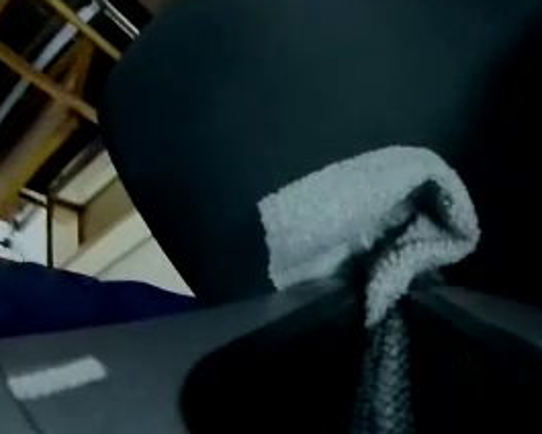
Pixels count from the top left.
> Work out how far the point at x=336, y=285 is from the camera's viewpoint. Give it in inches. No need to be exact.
4 inches.
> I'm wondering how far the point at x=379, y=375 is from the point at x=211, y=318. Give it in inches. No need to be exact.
2 inches.
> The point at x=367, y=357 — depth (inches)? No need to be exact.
4 inches.
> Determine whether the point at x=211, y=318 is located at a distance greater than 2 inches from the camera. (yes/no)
Yes.
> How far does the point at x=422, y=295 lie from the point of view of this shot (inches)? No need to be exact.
4 inches.
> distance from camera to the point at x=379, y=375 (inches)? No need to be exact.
4 inches.
